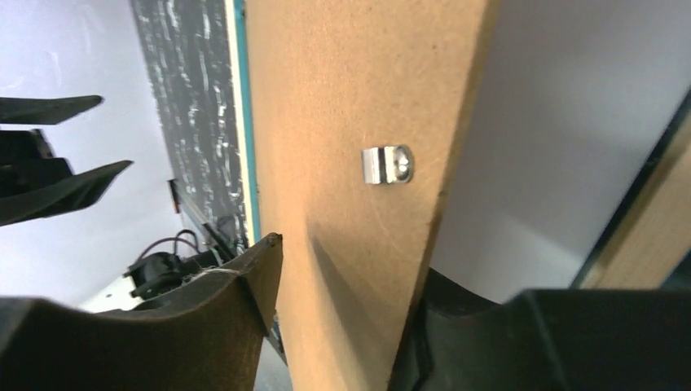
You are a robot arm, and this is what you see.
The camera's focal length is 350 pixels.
### Which of these is closer to the viewer: the spot at pixel (143, 207) or the raised board @ (342, 122)? Answer in a sentence.
Of the raised board @ (342, 122) and the spot at pixel (143, 207), the one nearer the lens is the raised board @ (342, 122).

### Looking at this photo, what's the depth of the spot at pixel (457, 292) in millimeters? Answer in a sentence.
Seen from the camera, the spot at pixel (457, 292) lies at a depth of 82 mm.

### Pick the farther one: the spot at pixel (33, 247) or the spot at pixel (415, 188). Answer in a sentence.
Ranking the spot at pixel (33, 247) and the spot at pixel (415, 188) by depth, the farther comes out as the spot at pixel (33, 247).

### How far away does the spot at pixel (613, 139) sit from the point where this was shot in millimeters? Tell me briefly.
The spot at pixel (613, 139) sits 127 mm from the camera.

### Any idea how far the spot at pixel (50, 33) is from the raised board @ (342, 122) in millimeters? Answer in a sentence.
The distance of the spot at pixel (50, 33) from the raised board @ (342, 122) is about 763 mm.

### Depth order question: does the spot at pixel (50, 33) come after the spot at pixel (255, 327) going away from the camera?
Yes

